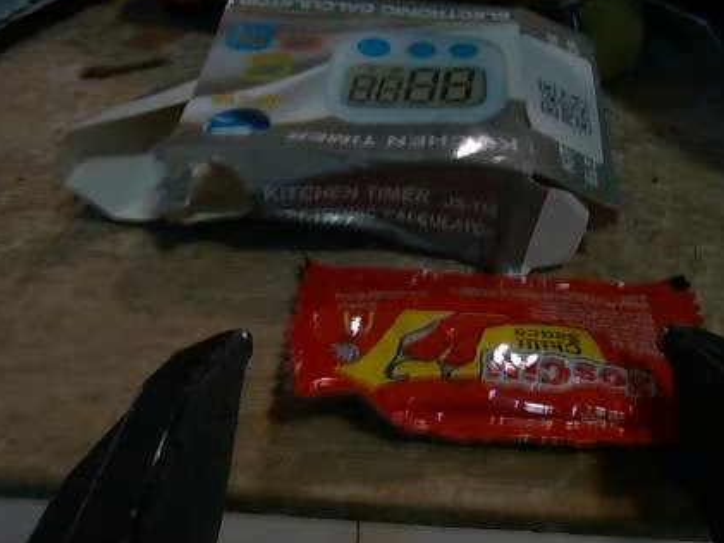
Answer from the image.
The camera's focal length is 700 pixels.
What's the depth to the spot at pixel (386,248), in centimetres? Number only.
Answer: 15.6
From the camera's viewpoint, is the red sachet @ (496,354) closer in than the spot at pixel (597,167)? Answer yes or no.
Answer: yes
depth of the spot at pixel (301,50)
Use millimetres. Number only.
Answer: 179
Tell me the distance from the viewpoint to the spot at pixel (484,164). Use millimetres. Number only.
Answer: 141
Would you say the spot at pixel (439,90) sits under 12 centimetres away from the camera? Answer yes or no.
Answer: no
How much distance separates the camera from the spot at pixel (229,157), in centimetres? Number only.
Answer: 14.5
